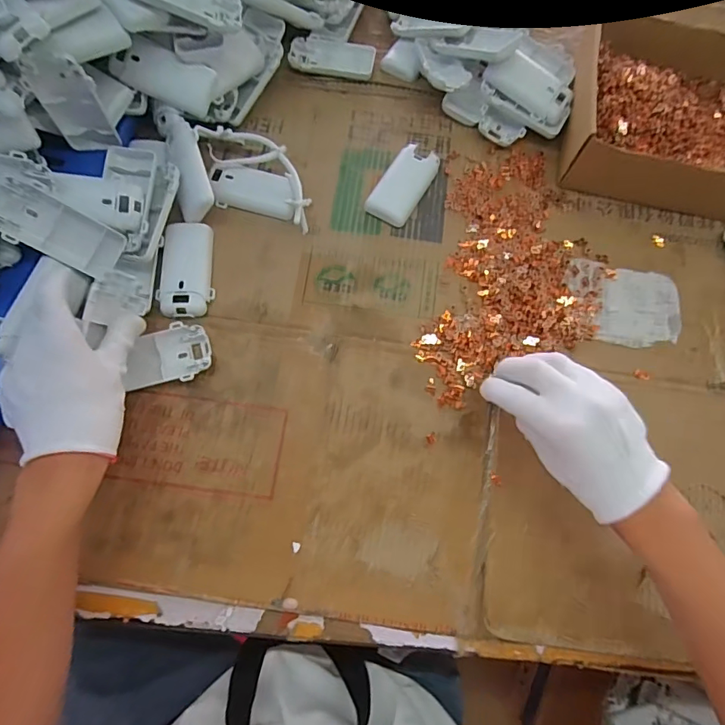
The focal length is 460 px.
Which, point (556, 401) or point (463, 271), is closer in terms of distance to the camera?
point (556, 401)

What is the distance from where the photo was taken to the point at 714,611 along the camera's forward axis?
29.7cm

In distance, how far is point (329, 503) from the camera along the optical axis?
39.0cm

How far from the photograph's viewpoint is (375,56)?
0.513 m

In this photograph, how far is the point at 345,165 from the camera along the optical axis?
477mm

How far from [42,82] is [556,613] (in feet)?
1.942

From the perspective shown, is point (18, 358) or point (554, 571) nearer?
point (18, 358)

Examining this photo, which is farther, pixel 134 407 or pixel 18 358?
pixel 134 407

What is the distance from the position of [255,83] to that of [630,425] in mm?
473

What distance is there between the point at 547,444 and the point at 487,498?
0.095 meters

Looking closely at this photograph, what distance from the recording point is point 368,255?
1.475 ft

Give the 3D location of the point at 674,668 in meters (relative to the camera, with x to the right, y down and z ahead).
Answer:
(0.246, 0.241, 0.361)

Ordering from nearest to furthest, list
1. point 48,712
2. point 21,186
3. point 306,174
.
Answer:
1. point 48,712
2. point 21,186
3. point 306,174

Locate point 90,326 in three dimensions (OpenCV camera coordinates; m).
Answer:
(-0.207, -0.027, 0.348)

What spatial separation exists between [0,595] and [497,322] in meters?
0.425

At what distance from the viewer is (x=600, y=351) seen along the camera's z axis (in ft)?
1.412

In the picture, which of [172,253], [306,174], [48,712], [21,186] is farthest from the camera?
[306,174]

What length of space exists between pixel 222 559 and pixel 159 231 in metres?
0.293

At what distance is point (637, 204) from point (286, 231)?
36.9 centimetres

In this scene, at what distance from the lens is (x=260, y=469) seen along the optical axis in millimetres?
394

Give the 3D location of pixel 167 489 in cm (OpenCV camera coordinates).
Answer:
(-16.4, 10.7, 38.5)

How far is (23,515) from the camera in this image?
0.969 feet

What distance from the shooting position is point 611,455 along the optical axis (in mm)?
305
